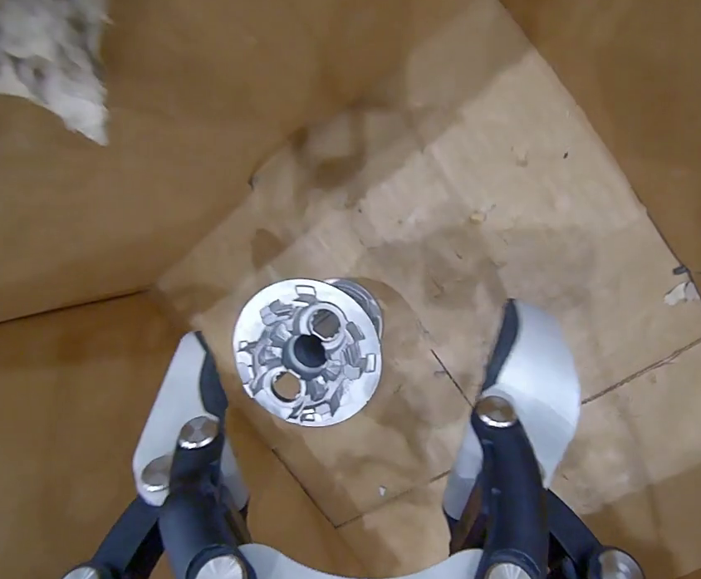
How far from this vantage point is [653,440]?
6.83 inches

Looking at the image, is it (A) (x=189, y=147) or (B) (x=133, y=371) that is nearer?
(A) (x=189, y=147)

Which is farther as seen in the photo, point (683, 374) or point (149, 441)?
point (683, 374)

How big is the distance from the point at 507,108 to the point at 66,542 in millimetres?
230

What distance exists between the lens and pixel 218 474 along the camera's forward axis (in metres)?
0.079

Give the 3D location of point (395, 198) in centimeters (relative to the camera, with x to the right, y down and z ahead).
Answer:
(1.8, -4.1, 18.6)

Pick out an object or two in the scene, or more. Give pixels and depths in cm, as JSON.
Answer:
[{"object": "box floor", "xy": [535, 223], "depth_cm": 17.4}]

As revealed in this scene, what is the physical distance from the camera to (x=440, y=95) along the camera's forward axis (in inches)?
6.92

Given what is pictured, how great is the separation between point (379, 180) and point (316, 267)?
51 mm

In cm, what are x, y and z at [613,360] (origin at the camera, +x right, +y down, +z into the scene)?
(12.0, 3.3, 17.3)

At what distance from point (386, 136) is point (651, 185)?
4.38 inches

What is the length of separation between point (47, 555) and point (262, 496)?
93 millimetres

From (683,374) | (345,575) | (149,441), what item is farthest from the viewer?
(345,575)

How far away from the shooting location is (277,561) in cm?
6.1

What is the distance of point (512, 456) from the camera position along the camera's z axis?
75 millimetres

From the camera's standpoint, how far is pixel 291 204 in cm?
19.8

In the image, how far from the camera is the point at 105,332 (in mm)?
188

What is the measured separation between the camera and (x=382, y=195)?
187mm
